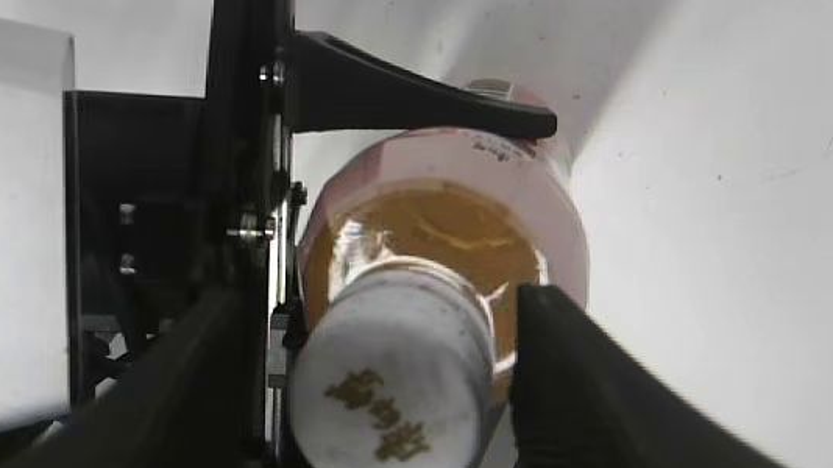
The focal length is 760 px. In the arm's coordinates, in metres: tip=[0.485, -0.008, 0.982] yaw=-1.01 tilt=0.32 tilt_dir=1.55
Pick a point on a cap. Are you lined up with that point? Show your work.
Cap: at (392, 401)
Going straight down, the gripper lands at: (380, 344)
Gap right in the image ≈ 0.006 m
Gap up in the image ≈ -0.002 m
Image right, in the arm's axes = (cos(yaw), sin(yaw)) = (cos(-1.01), sin(-1.01)) = (0.532, -0.847)
Image up, in the arm's axes = (-sin(yaw), cos(yaw)) = (0.847, 0.532)
Move = gap right · image right + gap up · image up = 0.006 · (0.532, -0.847) + (-0.002) · (0.847, 0.532) = (0.001, -0.006) m
New position = tip + move = (0.485, -0.008) + (0.001, -0.006) = (0.486, -0.014) m
Length of the move = √(0.001² + (-0.006)²) = 0.006 m
Lined up (within 0.02 m)? 0.006 < 0.02, so yes
